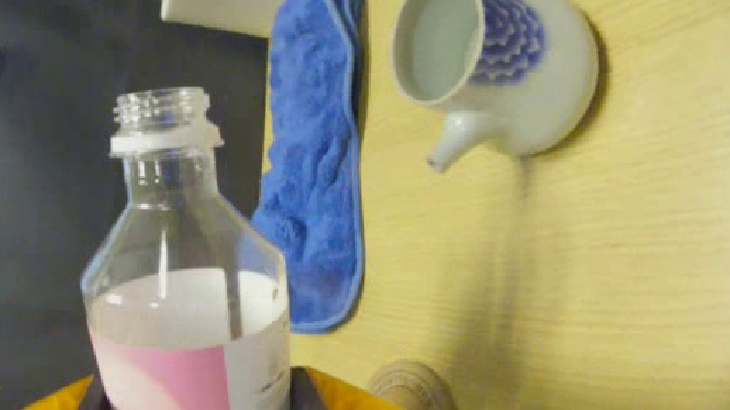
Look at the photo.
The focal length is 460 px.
the spot at column 403, row 352 vs the blue cloth at column 316, row 148 farther ... the blue cloth at column 316, row 148
lens-to-spot at column 85, row 392 distance ... 103 mm
the spot at column 9, row 116 depth beyond the spot at column 200, row 219 ... 295 mm
more distant: the spot at column 361, row 245 or the spot at column 271, row 354 ... the spot at column 361, row 245
sensor-to-spot at column 279, row 286 distance ... 115 mm
